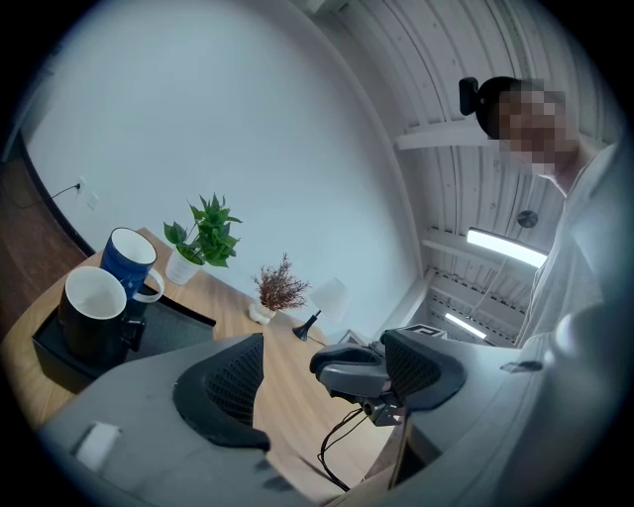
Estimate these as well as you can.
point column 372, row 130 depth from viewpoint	48.8in
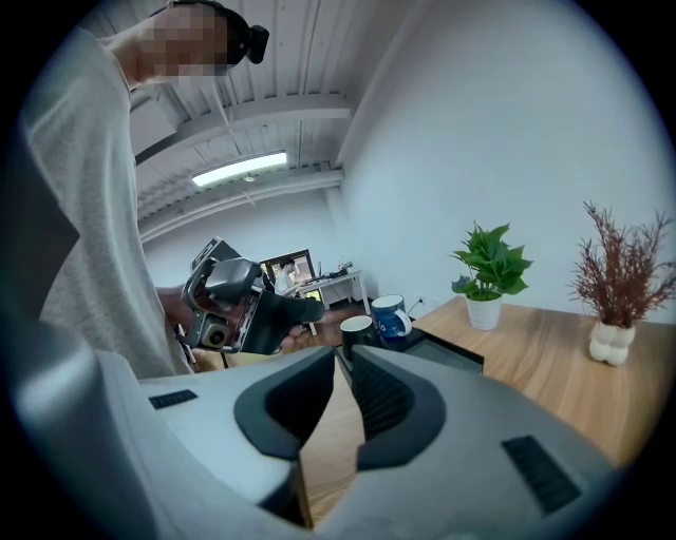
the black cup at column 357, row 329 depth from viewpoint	12.2in
